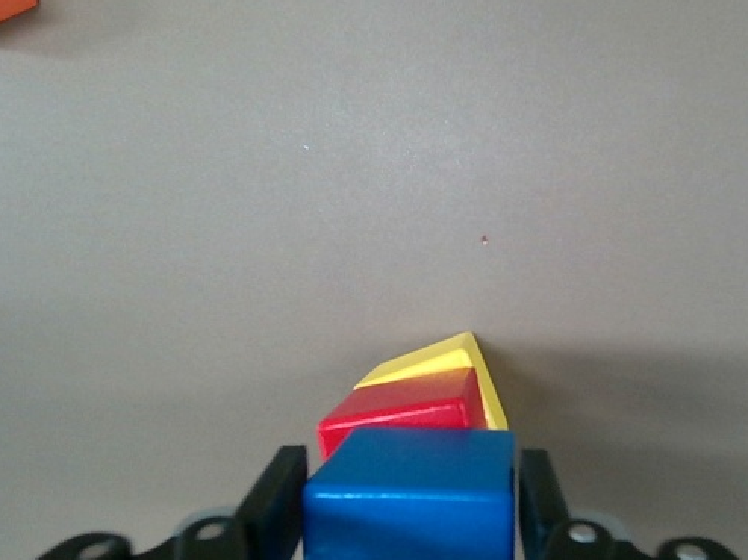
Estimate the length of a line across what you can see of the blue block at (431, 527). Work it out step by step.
True size: about 4.7 cm
Edges: (305, 527), (512, 527)
Apparent size = 512 - 305 = 207 px
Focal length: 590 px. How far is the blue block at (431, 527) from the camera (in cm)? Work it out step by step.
Depth = focal length * true size / apparent size = 590 * 4.7 / 207 = 13.4 cm
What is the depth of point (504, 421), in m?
0.27
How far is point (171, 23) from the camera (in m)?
0.29
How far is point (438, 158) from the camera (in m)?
0.28
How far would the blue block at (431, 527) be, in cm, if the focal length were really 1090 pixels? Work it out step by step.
Depth = focal length * true size / apparent size = 1090 * 4.7 / 207 = 24.7 cm
